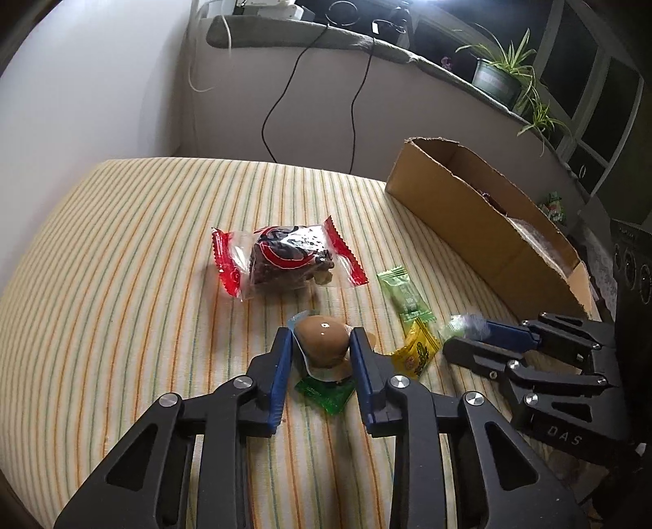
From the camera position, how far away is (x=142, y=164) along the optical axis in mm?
192

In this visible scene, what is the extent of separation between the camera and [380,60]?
1.198 feet

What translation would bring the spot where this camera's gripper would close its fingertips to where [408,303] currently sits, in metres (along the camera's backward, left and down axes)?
(-0.027, -0.058, -0.013)

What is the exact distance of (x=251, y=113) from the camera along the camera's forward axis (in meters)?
0.43

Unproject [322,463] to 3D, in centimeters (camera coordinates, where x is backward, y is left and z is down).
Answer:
(-8.7, 0.0, 8.6)

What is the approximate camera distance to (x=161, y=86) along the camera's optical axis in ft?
0.94

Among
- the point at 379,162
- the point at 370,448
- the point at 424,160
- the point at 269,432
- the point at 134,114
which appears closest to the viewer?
the point at 269,432

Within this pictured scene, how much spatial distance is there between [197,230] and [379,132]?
502 millimetres

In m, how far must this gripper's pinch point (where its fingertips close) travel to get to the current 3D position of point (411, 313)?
0.06

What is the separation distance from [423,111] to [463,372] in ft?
1.83

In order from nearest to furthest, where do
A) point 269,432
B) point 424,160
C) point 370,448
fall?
point 269,432, point 370,448, point 424,160

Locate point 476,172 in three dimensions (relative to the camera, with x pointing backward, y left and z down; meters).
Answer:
(-0.294, -0.225, -0.143)

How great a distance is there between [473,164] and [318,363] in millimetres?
348

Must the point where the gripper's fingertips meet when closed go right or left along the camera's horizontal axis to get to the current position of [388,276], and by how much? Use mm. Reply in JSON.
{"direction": "right", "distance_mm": 47}

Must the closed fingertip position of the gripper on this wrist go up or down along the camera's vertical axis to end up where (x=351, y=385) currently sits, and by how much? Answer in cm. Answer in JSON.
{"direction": "down", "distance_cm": 2.3}

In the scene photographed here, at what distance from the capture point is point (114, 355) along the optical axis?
3.56 inches

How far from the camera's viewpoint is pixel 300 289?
14.9cm

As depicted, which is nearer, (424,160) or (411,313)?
(411,313)

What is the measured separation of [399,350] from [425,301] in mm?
59

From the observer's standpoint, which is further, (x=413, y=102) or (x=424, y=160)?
(x=413, y=102)

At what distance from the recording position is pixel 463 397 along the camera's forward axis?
65 millimetres

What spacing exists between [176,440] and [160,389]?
52mm

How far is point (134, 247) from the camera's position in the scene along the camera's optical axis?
0.13 meters

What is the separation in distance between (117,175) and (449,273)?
0.33 meters

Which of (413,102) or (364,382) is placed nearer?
(364,382)

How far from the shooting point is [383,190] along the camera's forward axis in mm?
255

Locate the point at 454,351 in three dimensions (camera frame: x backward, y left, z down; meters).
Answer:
(-0.130, -0.080, 0.049)
